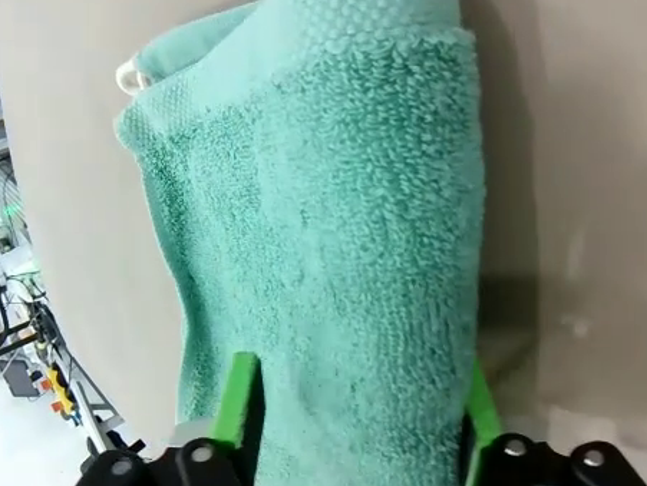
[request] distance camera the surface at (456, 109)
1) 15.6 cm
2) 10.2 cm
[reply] 2
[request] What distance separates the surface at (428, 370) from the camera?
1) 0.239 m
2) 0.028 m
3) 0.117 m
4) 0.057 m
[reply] 3
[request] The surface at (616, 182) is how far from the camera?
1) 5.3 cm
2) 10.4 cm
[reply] 2
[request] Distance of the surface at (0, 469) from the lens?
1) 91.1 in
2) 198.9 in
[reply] 1
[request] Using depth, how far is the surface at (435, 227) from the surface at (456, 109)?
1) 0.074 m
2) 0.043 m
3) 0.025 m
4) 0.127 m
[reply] 3
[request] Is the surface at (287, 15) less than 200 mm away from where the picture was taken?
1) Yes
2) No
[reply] 1
